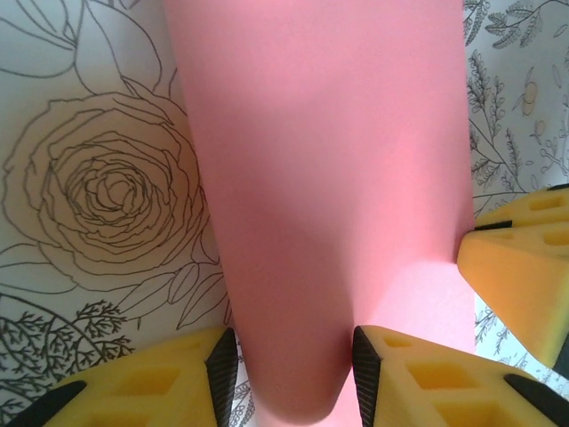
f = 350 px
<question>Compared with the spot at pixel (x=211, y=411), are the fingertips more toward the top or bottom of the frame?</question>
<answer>The fingertips are nearer the top of the frame than the spot at pixel (x=211, y=411).</answer>
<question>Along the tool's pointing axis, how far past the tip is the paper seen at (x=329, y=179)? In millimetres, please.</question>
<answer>Moving straight along its axis, the tool tip reaches the level of the paper after 12 millimetres.</answer>
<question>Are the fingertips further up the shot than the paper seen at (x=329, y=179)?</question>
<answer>No.</answer>
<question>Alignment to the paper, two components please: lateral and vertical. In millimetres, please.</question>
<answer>In the wrist camera view, aligning the jaws with the paper takes a move of 9 millimetres to the right and 42 millimetres up.</answer>
